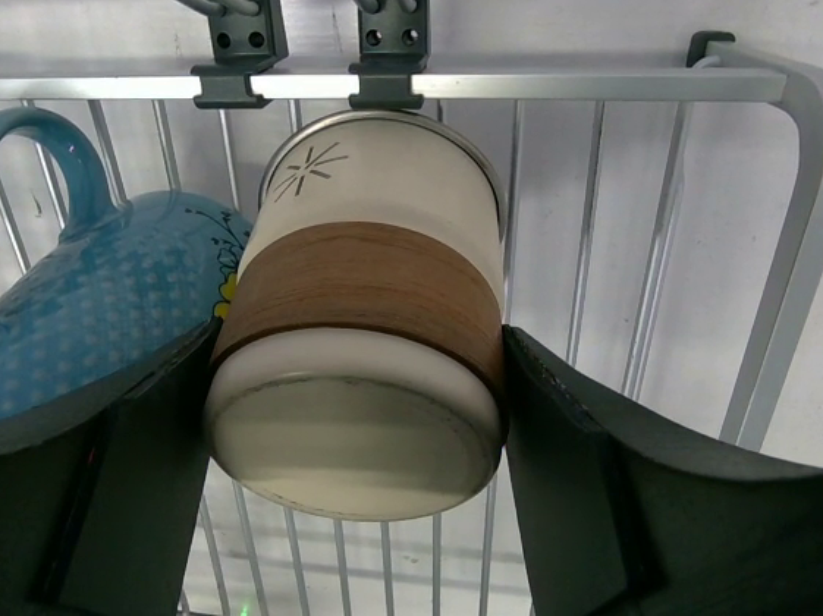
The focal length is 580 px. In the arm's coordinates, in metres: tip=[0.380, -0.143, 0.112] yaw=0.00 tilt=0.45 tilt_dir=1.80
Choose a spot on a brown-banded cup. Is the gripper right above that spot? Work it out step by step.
Brown-banded cup: at (357, 338)
Where the gripper would land: (362, 335)
Offset right in the picture ≈ 0.006 m
Offset up in the picture ≈ 0.023 m
Picture right, in the arm's axes = (cos(yaw), sin(yaw)) = (cos(0.00), sin(0.00)) = (1.000, 0.000)
Picture up, in the arm's axes = (-sin(yaw), cos(yaw)) = (0.000, 1.000)
Move = offset right · picture right + offset up · picture up = 0.006 · (1.000, 0.000) + 0.023 · (0.000, 1.000) = (0.006, 0.023) m
Target = tip + move = (0.380, -0.143) + (0.006, 0.023) = (0.386, -0.120) m
Length of the move = √(0.006² + 0.023²) = 0.024 m
Lined up (within 0.02 m)? 0.024 ≥ 0.02, so no
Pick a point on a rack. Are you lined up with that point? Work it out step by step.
Rack: at (800, 214)
Where the gripper would land: (362, 335)
Offset right in the picture ≈ 0.099 m
Offset up in the picture ≈ 0.037 m
Picture right, in the arm's axes = (cos(yaw), sin(yaw)) = (cos(0.00), sin(0.00)) = (1.000, 0.000)
Picture up, in the arm's axes = (-sin(yaw), cos(yaw)) = (0.000, 1.000)
Move = offset right · picture right + offset up · picture up = 0.099 · (1.000, 0.000) + 0.037 · (0.000, 1.000) = (0.099, 0.037) m
Target = tip + move = (0.380, -0.143) + (0.099, 0.037) = (0.479, -0.106) m
Length of the move = √(0.099² + 0.037²) = 0.106 m
Lined up (within 0.02 m)? 0.106 ≥ 0.02, so no
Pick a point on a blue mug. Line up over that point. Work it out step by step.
Blue mug: at (79, 308)
Where the gripper would land: (362, 335)
Offset right in the picture ≈ -0.071 m
Offset up in the picture ≈ 0.007 m
Picture right, in the arm's axes = (cos(yaw), sin(yaw)) = (cos(0.00), sin(0.00)) = (1.000, 0.000)
Picture up, in the arm's axes = (-sin(yaw), cos(yaw)) = (0.000, 1.000)
Move = offset right · picture right + offset up · picture up = -0.071 · (1.000, 0.000) + 0.007 · (0.000, 1.000) = (-0.071, 0.007) m
Target = tip + move = (0.380, -0.143) + (-0.071, 0.007) = (0.309, -0.136) m
Length of the move = √((-0.071)² + 0.007²) = 0.071 m
Already lined up (within 0.02 m)? 0.071 ≥ 0.02, so no
